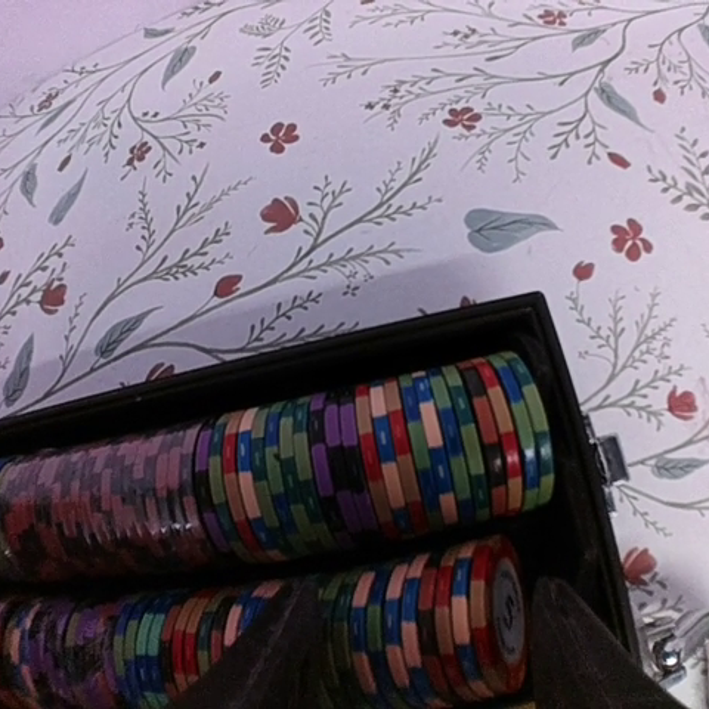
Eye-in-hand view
tool tip to the floral cloth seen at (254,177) along axis:
130 mm.
side offset from the fingertips to the black case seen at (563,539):
Right 31 mm.
fingertip plane to the black case:
15 mm.
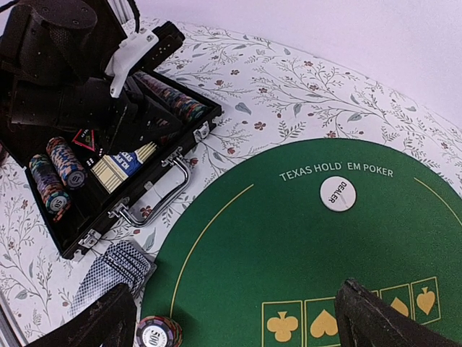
tool tip to the metal latch seen at (201,133) along axis:
259 mm.
side offset from the fingertips to the metal latch seen at (201,133):
Left 42 mm.
fingertip plane to the black case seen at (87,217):
170 mm.
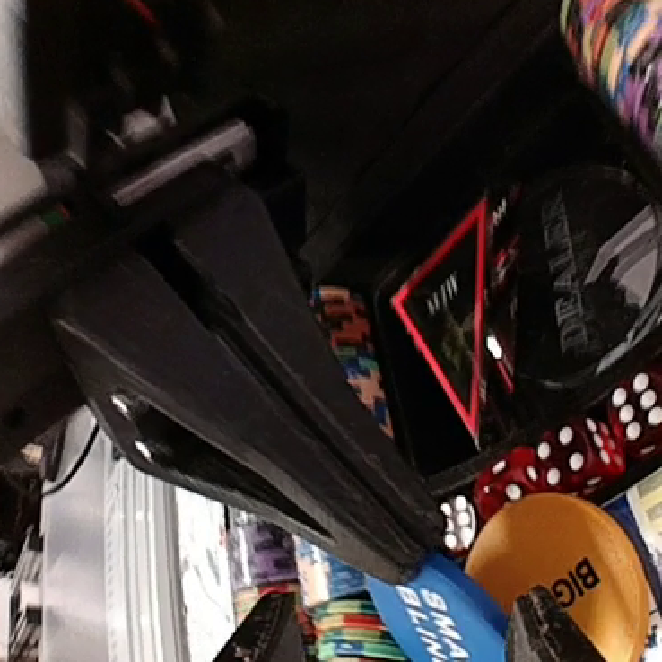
tool tip to the blue disc seen at (442,619) along axis:
11 mm.
side offset from the fingertips to the blue disc seen at (442,619):
Right 8 mm.
fingertip plane to the orange disc seen at (555,540):
22 mm.
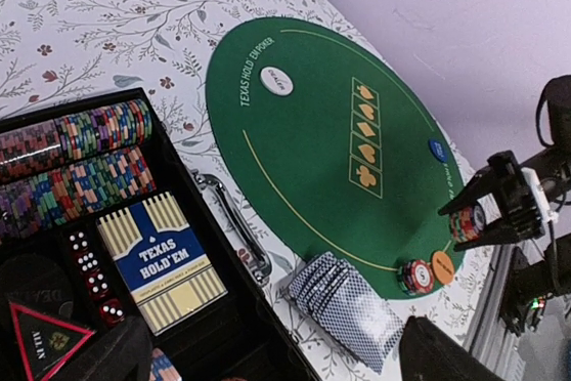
tool tip to the black case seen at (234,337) along axis:
101 mm.
side offset from the fingertips to the floral cloth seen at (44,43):
Left 248 mm.
fingertip plane to the floral cloth:
265 mm.
